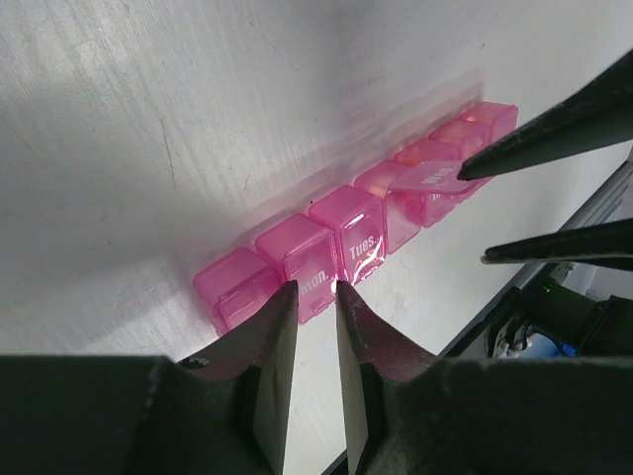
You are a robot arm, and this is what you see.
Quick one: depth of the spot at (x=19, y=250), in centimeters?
It's roughly 10.5 centimeters from the lens.

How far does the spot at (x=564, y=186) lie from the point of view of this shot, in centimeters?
It's 39.8 centimeters away.

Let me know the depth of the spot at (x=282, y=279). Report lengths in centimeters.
I'd say 14.7 centimeters.

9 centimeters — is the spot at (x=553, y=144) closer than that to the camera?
no

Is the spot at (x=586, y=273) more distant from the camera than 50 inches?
no

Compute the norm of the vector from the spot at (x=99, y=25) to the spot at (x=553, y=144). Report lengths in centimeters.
12.7 centimeters or so.

